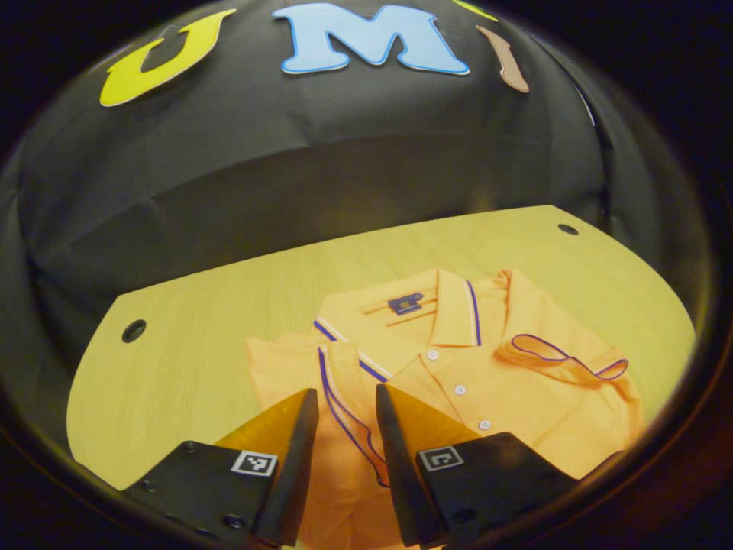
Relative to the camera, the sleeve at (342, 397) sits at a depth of 6.5 in.
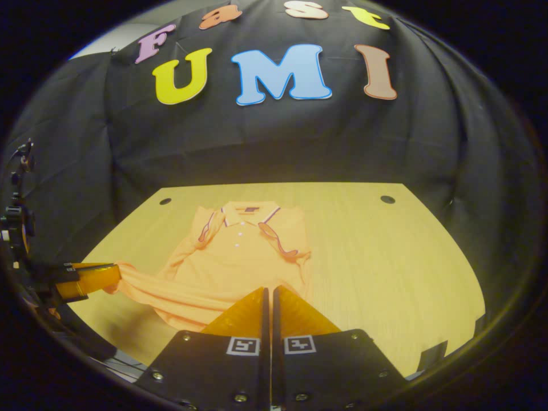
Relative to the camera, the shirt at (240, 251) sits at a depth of 15.3 in.
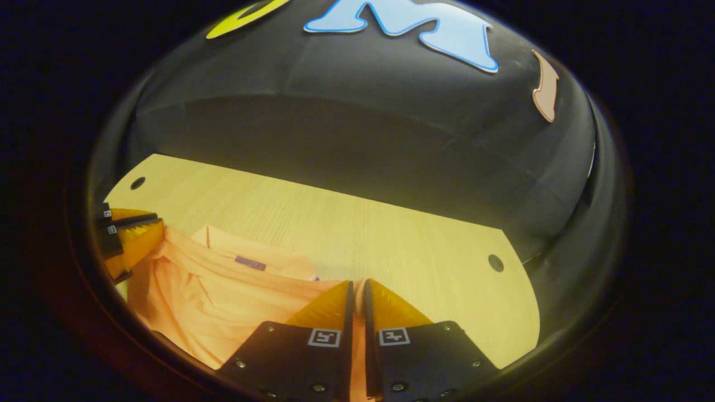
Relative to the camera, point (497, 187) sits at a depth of 12.5 in.
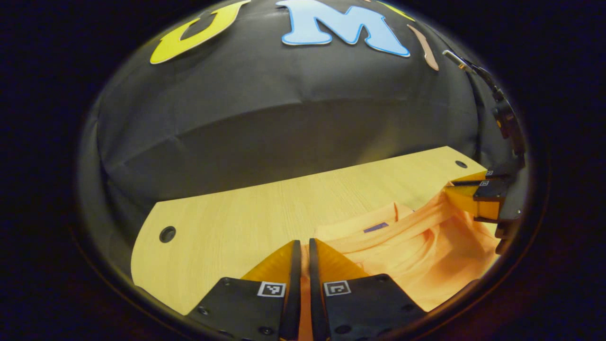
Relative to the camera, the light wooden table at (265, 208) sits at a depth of 10.9 in.
